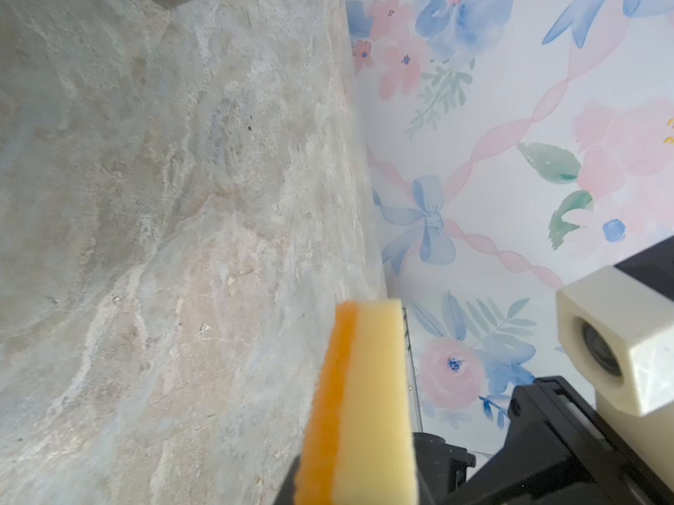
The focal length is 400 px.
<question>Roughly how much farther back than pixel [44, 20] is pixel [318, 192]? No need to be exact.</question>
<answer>26 centimetres</answer>
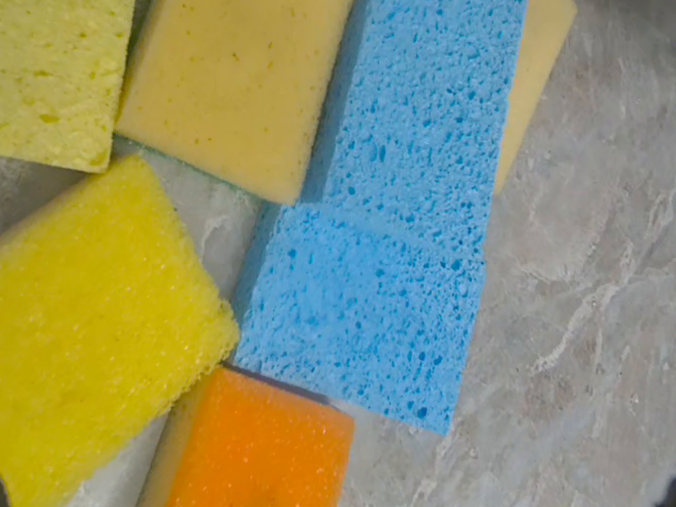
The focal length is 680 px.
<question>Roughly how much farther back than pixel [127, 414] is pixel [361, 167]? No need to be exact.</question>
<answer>3 centimetres</answer>
